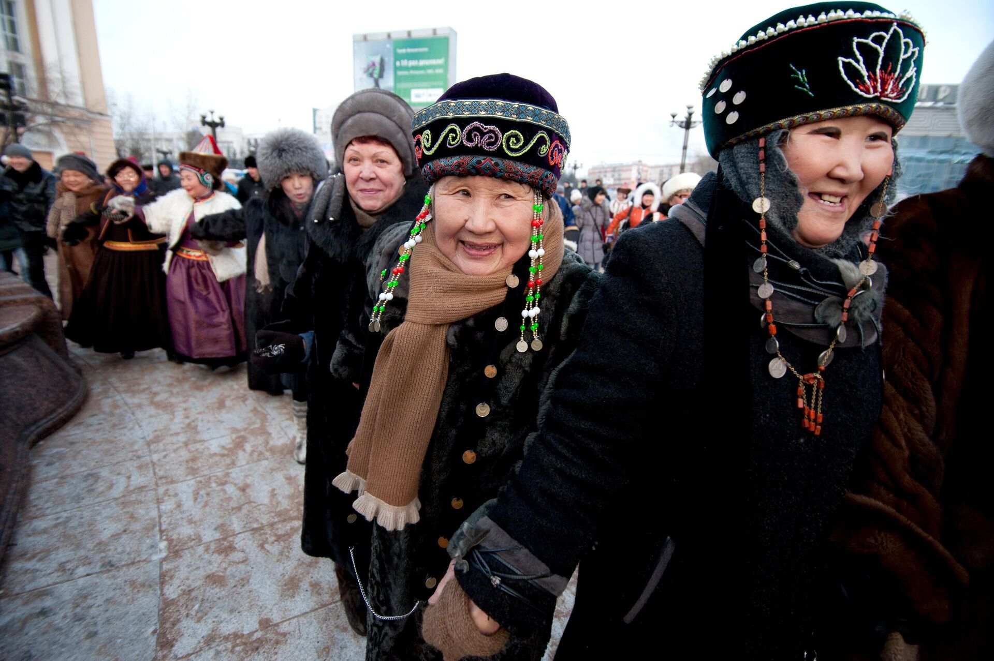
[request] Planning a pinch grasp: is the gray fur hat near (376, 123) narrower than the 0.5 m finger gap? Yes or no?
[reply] Yes.
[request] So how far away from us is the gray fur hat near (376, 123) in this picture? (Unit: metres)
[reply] 1.396 m.
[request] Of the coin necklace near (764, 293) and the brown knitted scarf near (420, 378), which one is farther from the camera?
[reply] The brown knitted scarf.
